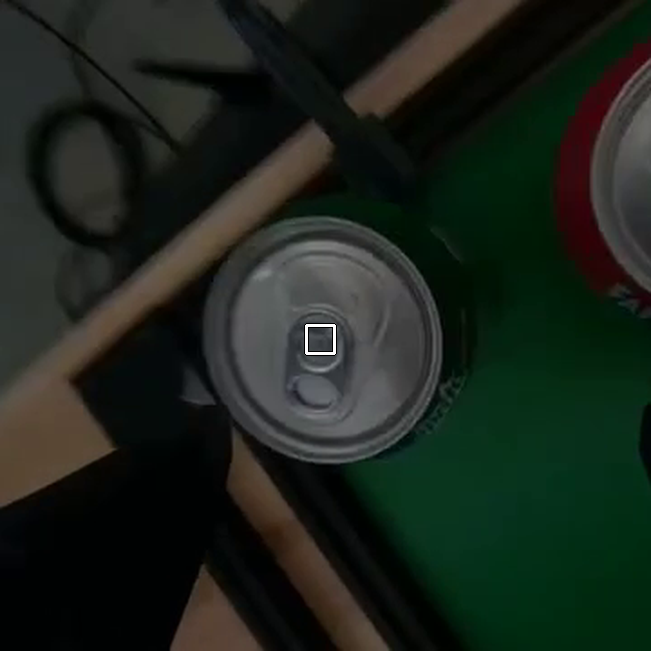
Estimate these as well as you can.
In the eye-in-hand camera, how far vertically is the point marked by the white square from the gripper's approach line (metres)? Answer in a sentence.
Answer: The up/down offset of the point marked by the white square from the tool axis, in the tool frame, is 0.011 meters up.
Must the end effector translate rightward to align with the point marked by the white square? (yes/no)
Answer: No
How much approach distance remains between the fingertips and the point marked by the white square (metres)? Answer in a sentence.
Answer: The along-axis distance from the fingertips to the point marked by the white square works out to 0.020 meters.
